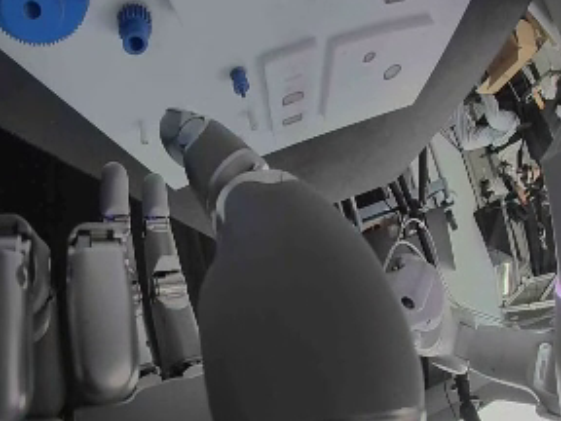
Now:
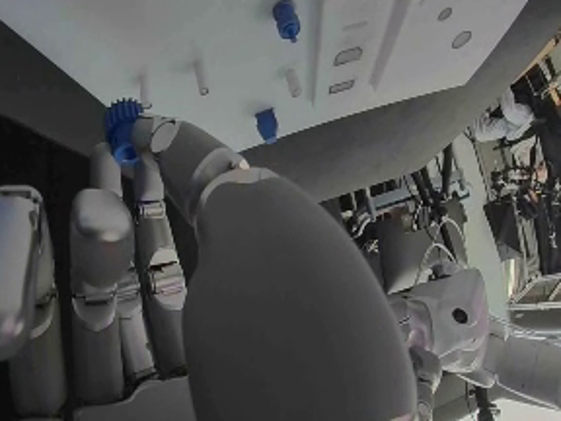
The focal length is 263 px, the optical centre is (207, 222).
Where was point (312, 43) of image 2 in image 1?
[263, 92]
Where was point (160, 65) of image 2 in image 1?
[154, 114]
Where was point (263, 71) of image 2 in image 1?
[229, 113]
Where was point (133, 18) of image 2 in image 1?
[135, 86]
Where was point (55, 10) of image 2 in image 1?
[84, 82]
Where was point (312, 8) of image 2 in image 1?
[259, 70]
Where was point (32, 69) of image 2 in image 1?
[64, 116]
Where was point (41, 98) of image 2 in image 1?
[68, 135]
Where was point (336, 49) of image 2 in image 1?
[281, 95]
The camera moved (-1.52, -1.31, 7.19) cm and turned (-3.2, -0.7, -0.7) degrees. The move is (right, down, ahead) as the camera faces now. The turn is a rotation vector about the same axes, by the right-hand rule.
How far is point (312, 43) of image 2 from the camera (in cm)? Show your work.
Same point in image 1: (263, 92)
Lens distortion: too large to triangulate
Estimated depth ≈ 15.8 cm
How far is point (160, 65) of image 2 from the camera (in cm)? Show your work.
Same point in image 1: (154, 114)
Lens distortion: too large to triangulate
Estimated depth ≈ 15.5 cm
